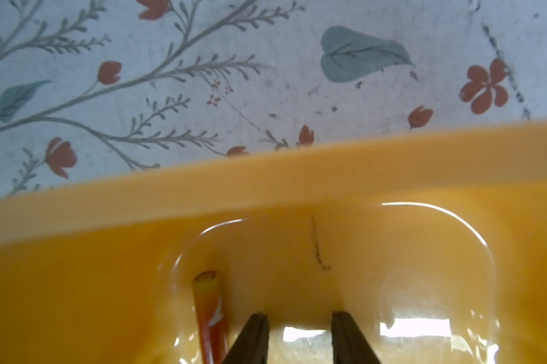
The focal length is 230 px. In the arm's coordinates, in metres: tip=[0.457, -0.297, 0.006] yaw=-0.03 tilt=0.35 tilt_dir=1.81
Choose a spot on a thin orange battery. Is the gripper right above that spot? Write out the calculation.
Thin orange battery: at (207, 293)
Where the gripper would land: (306, 323)
Gap right in the image ≈ -0.039 m
Gap up in the image ≈ 0.013 m
Image right, in the arm's axes = (cos(yaw), sin(yaw)) = (cos(-0.03), sin(-0.03)) = (1.000, -0.030)
Image up, in the arm's axes = (-sin(yaw), cos(yaw)) = (0.030, 1.000)
Move = gap right * image right + gap up * image up = -0.039 * (1.000, -0.030) + 0.013 * (0.030, 1.000) = (-0.039, 0.014) m
Target = tip + move = (0.457, -0.297) + (-0.039, 0.014) = (0.418, -0.283) m
Length of the move = sqrt((-0.039)^2 + 0.014^2) = 0.041 m
Lined up (within 0.02 m)? 0.041 >= 0.02, so no
